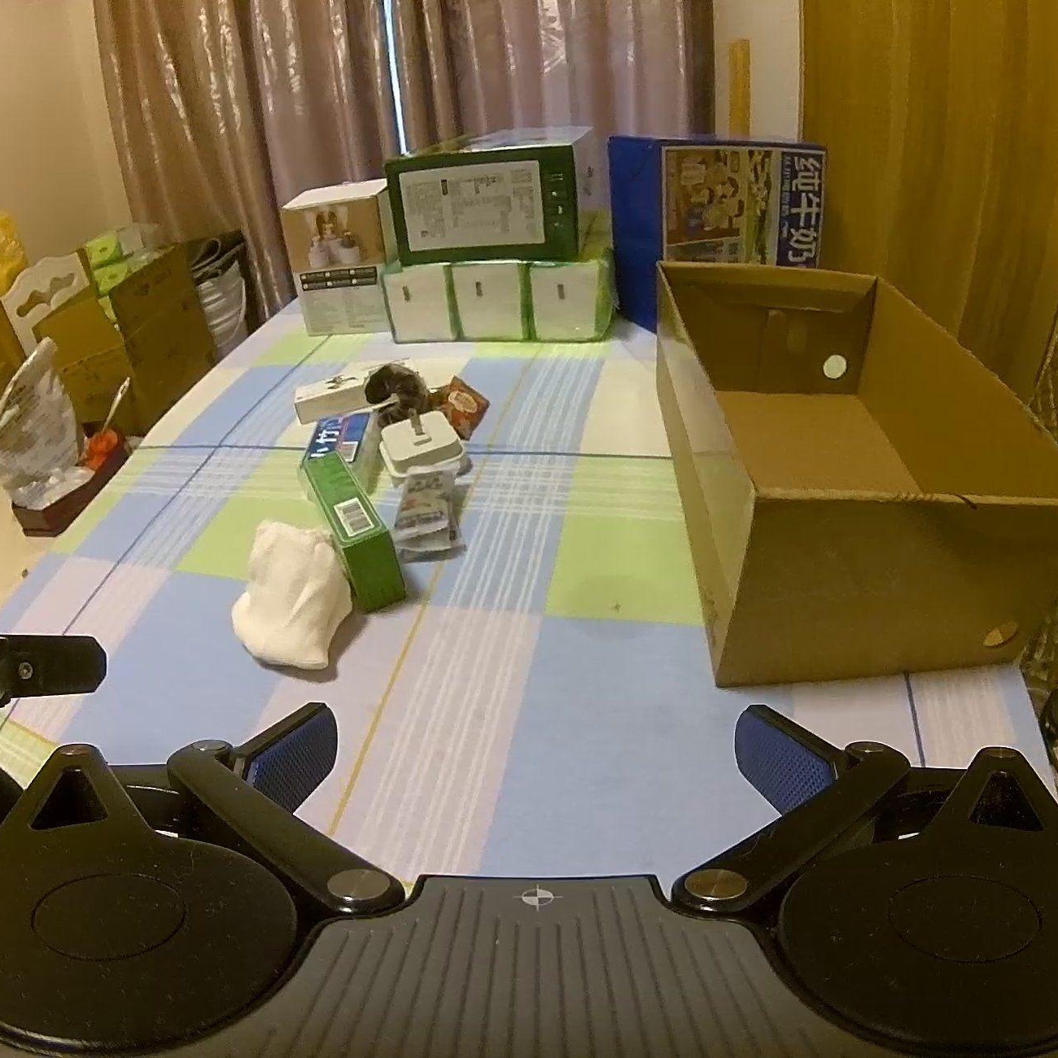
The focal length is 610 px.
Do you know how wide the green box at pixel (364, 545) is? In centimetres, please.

3.1 centimetres

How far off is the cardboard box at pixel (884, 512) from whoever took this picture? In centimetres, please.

23.0 centimetres

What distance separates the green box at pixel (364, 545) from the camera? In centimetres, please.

35.0 centimetres

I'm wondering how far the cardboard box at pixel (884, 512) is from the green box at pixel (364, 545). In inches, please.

10.9 inches

